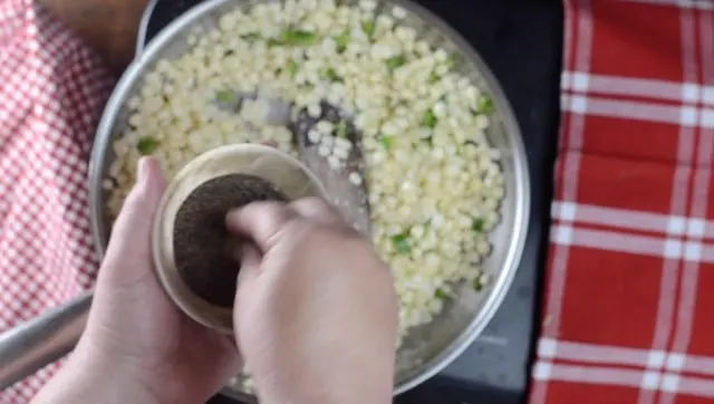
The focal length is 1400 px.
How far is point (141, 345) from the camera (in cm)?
59.3
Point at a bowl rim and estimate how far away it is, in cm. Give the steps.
Location: (165, 223)
Endpoints: (174, 301), (243, 143)
Size in the image = sqrt((243 - 174)^2 + (301 - 143)^2) = 172 px
True size: about 7.3 cm
Distance from the camera = focal length * true size / size in the image = 1400 * 7.3 / 172 = 59.4 cm
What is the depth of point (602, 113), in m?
0.739
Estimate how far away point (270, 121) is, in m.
0.705
